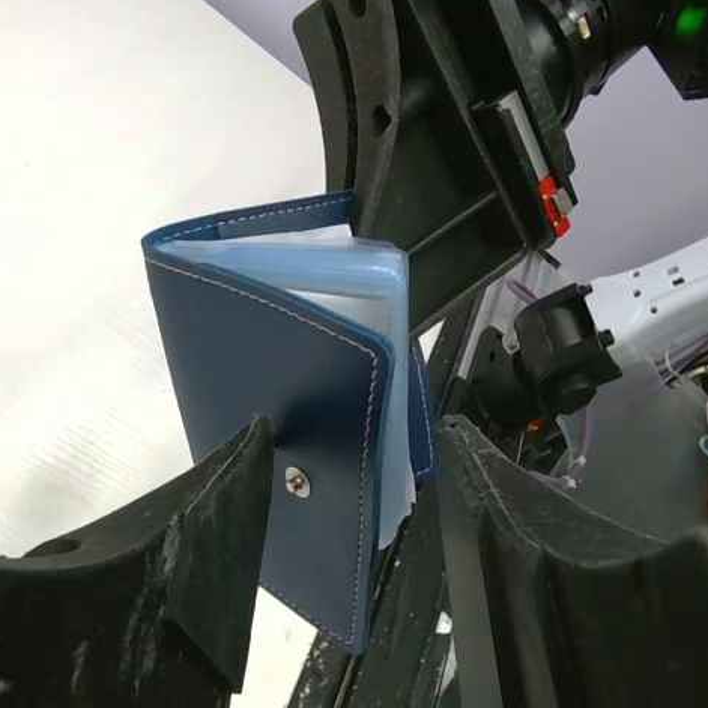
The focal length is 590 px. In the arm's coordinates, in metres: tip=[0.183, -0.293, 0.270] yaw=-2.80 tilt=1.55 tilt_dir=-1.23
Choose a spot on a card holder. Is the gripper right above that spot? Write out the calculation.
Card holder: at (283, 316)
Where the gripper would land: (137, 639)
Gap right in the image ≈ -0.031 m (measured parallel to the ground, though from here the point appears right of the landing spot)
Gap up in the image ≈ 0.009 m
Image right, in the arm's axes = (cos(yaw), sin(yaw)) = (cos(-2.80), sin(-2.80)) = (-0.942, -0.335)
Image up, in the arm's axes = (-sin(yaw), cos(yaw)) = (0.335, -0.942)
Move = gap right · image right + gap up · image up = -0.031 · (-0.942, -0.335) + 0.009 · (0.335, -0.942) = (0.032, 0.002) m
Goal = tip + move = (0.183, -0.293) + (0.032, 0.002) = (0.215, -0.291) m
Length of the move = √(0.032² + 0.002²) = 0.032 m
Lined up (within 0.02 m)? 0.032 ≥ 0.02, so no
